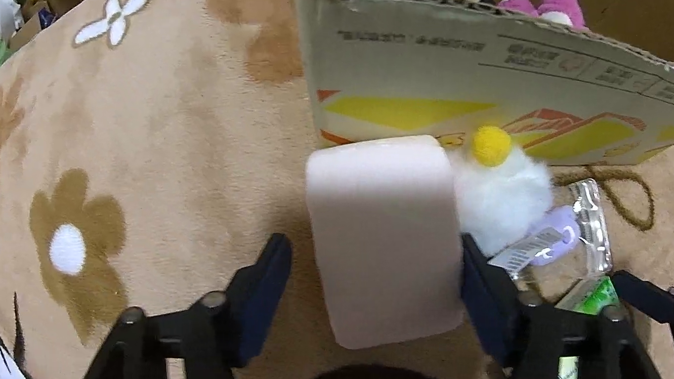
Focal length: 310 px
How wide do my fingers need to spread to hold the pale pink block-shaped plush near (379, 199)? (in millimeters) 49mm
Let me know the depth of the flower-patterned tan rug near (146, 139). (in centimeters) 15.1cm
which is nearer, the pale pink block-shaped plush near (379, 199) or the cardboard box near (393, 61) the cardboard box
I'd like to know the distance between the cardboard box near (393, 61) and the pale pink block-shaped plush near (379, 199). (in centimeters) 4.4cm
